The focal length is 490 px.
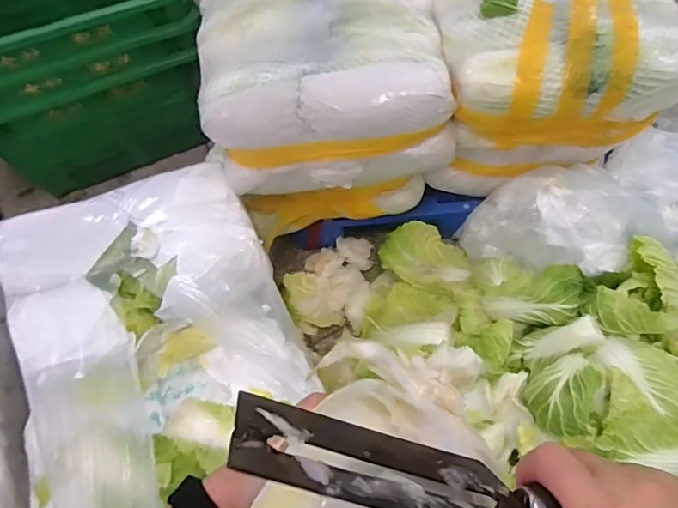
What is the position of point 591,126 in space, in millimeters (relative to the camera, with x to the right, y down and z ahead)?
(527, -267, 946)

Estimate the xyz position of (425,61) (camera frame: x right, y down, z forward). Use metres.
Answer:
(0.184, -0.396, 0.998)

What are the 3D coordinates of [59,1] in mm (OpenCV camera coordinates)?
(-816, -765, 1696)

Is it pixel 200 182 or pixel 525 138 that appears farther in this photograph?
pixel 200 182

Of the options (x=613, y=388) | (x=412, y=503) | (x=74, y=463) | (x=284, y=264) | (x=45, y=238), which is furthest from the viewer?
(x=284, y=264)

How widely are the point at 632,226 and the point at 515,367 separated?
41.2cm

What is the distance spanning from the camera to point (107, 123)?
1.729m

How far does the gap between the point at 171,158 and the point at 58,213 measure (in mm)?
833

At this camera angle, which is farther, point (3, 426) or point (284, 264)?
point (284, 264)

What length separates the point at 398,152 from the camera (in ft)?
3.400

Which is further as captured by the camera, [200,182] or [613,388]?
[200,182]

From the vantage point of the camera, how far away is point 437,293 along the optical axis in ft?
4.136

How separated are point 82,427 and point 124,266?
30.5cm

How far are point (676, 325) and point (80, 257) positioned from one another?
1.223 metres

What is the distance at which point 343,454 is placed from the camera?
0.704 ft

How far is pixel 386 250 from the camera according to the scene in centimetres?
132.1

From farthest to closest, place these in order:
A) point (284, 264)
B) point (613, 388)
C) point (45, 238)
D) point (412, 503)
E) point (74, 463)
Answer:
point (284, 264) > point (45, 238) > point (74, 463) > point (613, 388) > point (412, 503)

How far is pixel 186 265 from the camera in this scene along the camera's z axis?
1043mm

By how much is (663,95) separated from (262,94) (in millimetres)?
802

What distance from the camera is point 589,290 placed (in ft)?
3.213

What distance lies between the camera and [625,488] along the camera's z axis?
0.210 metres

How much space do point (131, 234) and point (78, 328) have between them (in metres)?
0.203

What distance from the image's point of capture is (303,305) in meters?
1.422
